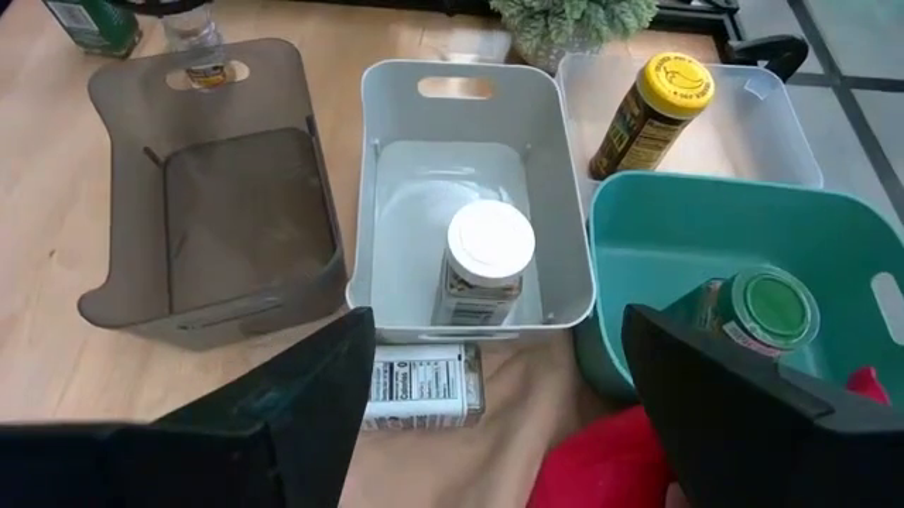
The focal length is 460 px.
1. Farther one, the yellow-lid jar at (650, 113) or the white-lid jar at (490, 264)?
the yellow-lid jar
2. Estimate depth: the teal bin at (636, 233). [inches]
13.8 inches
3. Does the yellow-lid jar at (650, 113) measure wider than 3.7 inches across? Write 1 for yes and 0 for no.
0
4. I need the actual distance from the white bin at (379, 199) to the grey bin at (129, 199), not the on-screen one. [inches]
6.8 inches
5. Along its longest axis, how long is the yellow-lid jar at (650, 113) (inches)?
4.3 inches
